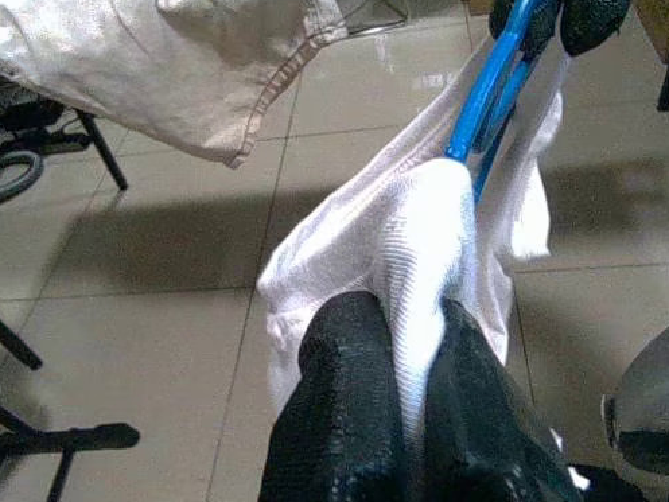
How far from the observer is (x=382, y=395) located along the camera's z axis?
6.3cm

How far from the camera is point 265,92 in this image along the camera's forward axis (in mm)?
617

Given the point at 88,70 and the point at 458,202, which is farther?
the point at 88,70

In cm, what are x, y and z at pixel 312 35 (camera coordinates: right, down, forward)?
(-2.1, -21.2, 55.0)

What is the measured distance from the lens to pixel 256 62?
597mm

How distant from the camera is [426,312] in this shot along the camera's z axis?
71 mm

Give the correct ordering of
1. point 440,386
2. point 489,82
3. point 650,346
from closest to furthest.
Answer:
point 440,386 → point 489,82 → point 650,346

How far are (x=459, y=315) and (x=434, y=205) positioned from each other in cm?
1.7

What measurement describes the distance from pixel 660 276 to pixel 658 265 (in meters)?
0.028

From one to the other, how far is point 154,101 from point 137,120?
0.029 meters

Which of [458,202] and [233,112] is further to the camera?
[233,112]

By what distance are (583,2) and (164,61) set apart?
0.491 meters

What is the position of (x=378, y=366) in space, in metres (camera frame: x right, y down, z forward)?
(0.005, 0.014, 0.066)

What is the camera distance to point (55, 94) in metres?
0.565

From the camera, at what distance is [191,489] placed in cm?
93.1

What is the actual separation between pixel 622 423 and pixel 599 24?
0.533 metres

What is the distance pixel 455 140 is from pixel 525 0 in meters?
0.057

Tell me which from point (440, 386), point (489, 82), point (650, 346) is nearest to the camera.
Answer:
point (440, 386)

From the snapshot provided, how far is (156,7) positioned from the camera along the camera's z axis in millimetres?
535

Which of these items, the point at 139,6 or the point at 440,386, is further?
the point at 139,6

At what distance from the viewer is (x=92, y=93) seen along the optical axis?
1.833 ft

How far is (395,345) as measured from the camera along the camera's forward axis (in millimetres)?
70

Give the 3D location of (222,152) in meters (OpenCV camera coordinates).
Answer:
(-0.125, -0.109, 0.619)
